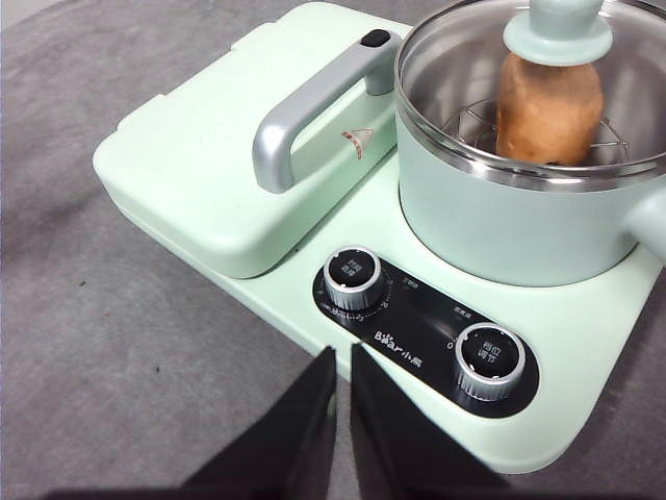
Please report the distance between the lens and the spot at (369, 101). (Unit: centimetres) Use a full sentence. In this image, the depth of the spot at (369, 101) is roughly 32.6 centimeters.
How far back from the lens is the black panel at (420, 336) (centimetres)? Use a full sentence. The distance between the lens and the black panel at (420, 336) is 25.6 centimeters.
Depth to the potato at (548, 108), please. (Unit: centimetres) Use a full sentence. The camera is separated from the potato at (548, 108) by 24.1 centimeters.
The spot at (61, 29) vs the spot at (148, 484): is the first one nearer the camera? (Y/N) N
does the spot at (536, 332) sit further than 34 centimeters away from the lens
(Y/N) N
